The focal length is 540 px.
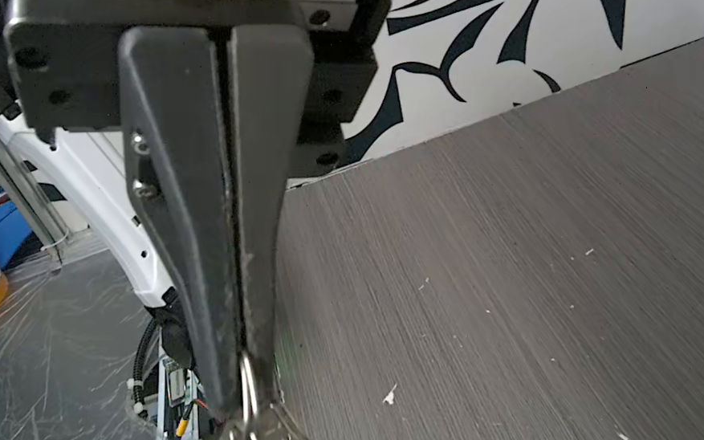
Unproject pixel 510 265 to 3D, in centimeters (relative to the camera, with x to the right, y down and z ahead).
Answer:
(15.6, 4.0, 60.4)

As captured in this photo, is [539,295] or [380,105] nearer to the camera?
[539,295]

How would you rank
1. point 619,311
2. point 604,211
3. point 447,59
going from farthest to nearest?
1. point 447,59
2. point 604,211
3. point 619,311

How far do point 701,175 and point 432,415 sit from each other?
382mm

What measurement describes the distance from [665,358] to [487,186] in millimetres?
246

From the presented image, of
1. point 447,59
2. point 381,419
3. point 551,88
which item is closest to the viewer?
point 381,419

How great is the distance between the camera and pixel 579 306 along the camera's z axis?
1.832ft

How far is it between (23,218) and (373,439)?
613mm

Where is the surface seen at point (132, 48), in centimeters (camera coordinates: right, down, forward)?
(-5.0, -3.6, 11.3)

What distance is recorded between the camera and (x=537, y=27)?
0.797 m

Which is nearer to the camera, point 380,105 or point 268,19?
point 268,19

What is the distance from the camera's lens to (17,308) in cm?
69.1

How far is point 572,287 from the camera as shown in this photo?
574 mm

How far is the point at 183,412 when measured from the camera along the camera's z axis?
0.523 metres

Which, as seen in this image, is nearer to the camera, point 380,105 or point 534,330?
point 534,330

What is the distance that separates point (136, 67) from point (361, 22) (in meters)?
0.073

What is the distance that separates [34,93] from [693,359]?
537mm

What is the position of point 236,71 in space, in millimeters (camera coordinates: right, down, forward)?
(-28, -33, 122)

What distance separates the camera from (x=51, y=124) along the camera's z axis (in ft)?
0.471

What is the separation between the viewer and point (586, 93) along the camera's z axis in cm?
77.0

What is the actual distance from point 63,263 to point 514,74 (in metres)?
0.711

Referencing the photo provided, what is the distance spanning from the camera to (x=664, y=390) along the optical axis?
0.496 m

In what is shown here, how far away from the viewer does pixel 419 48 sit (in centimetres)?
76.4
